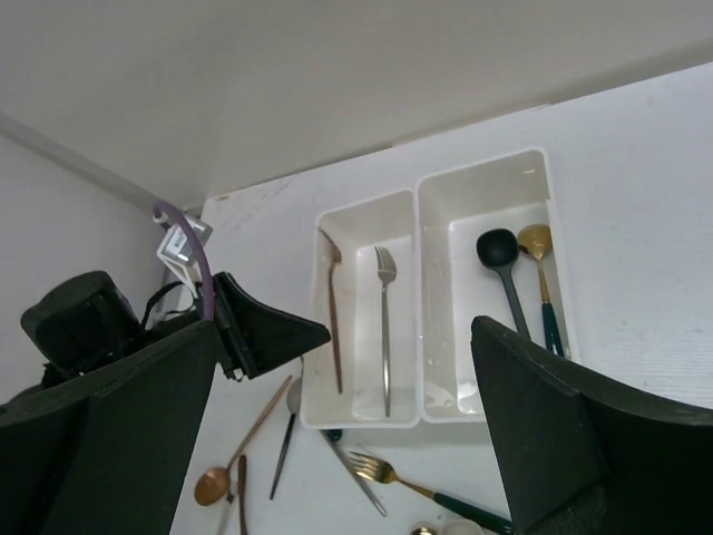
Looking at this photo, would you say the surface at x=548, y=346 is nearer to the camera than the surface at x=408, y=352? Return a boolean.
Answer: true
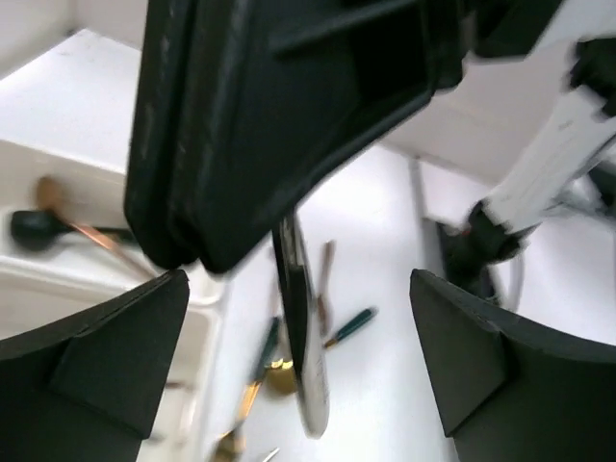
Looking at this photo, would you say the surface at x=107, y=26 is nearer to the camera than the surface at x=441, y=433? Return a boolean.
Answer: false
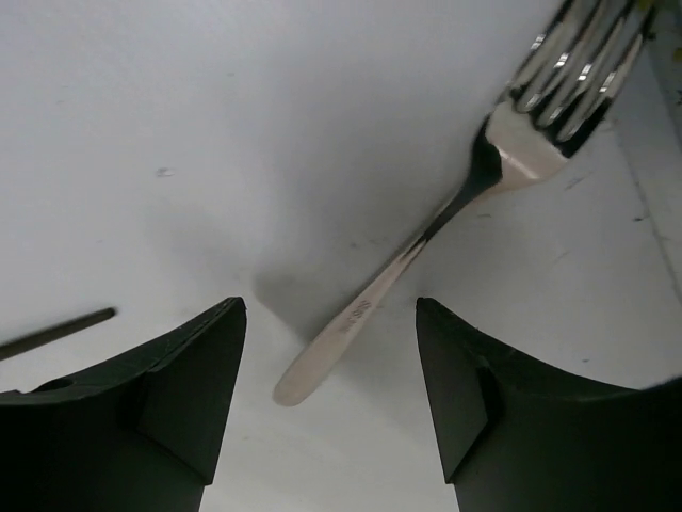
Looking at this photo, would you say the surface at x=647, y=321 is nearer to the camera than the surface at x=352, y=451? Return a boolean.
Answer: true
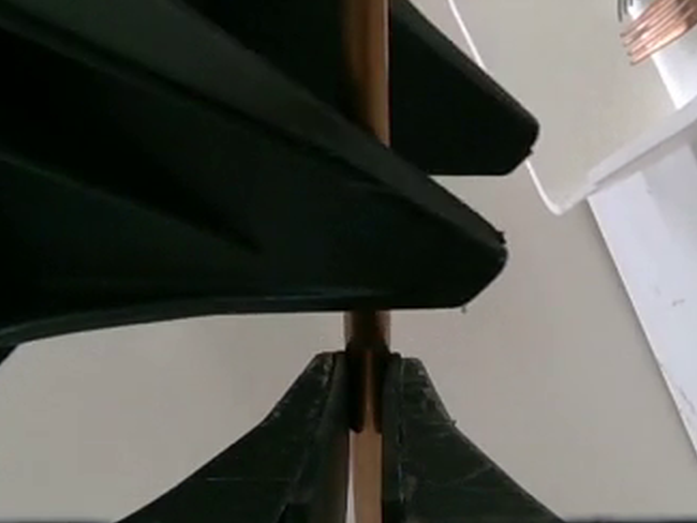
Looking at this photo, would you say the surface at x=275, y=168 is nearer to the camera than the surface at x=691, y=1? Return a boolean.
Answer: true
